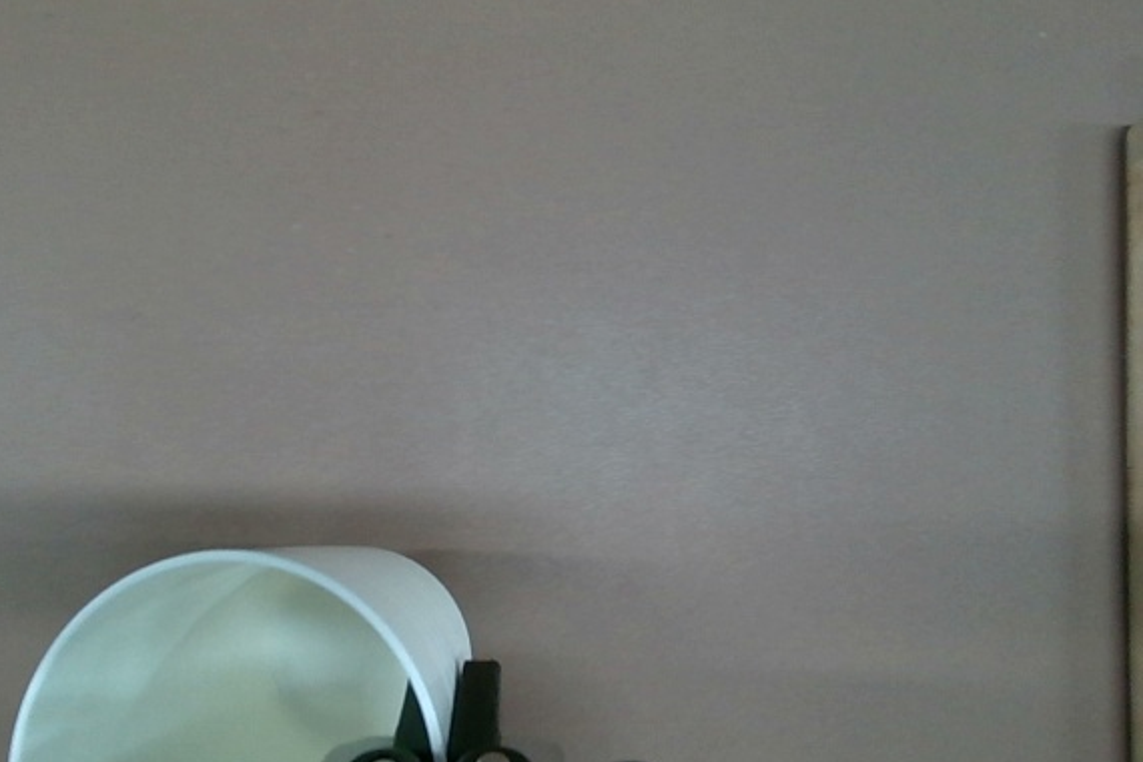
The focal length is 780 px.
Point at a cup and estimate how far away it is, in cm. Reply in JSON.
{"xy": [217, 660], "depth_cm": 18.7}
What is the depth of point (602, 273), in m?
0.226
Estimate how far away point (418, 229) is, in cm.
22.4
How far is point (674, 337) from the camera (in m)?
0.226
